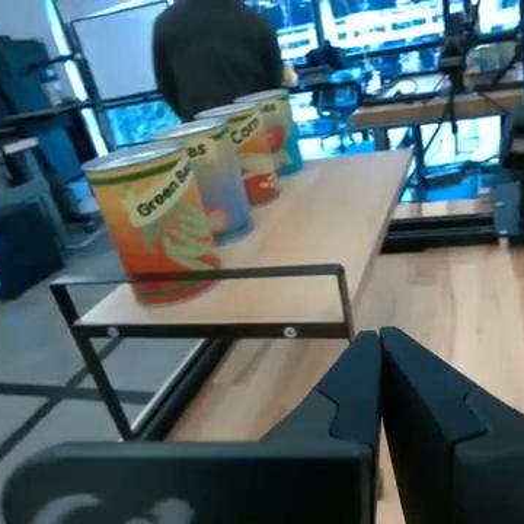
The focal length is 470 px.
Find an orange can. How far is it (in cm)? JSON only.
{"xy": [242, 115], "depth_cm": 45.1}
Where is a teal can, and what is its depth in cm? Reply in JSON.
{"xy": [271, 101], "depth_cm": 53.8}
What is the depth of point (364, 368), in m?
0.083
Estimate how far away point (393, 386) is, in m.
0.086
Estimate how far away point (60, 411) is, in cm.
181.0
